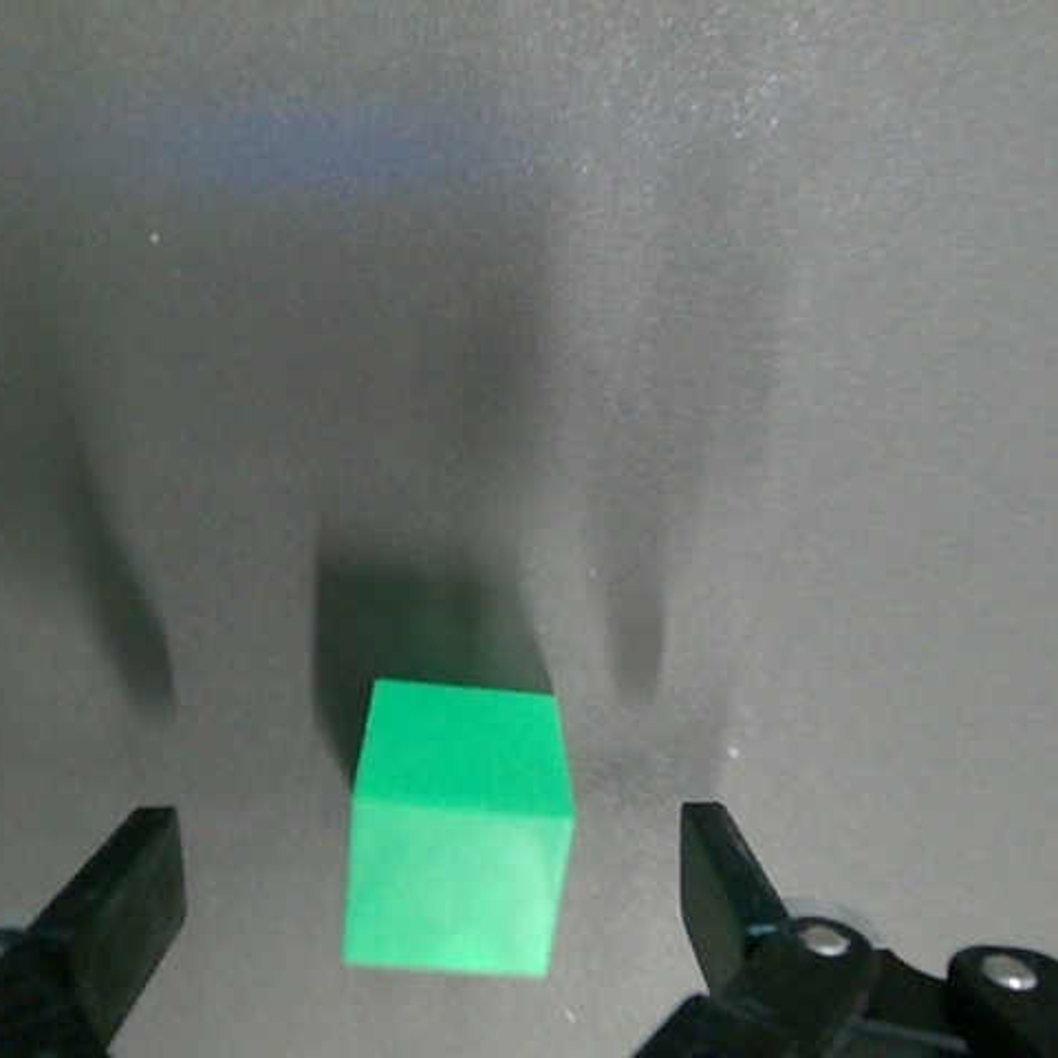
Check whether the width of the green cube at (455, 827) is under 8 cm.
yep
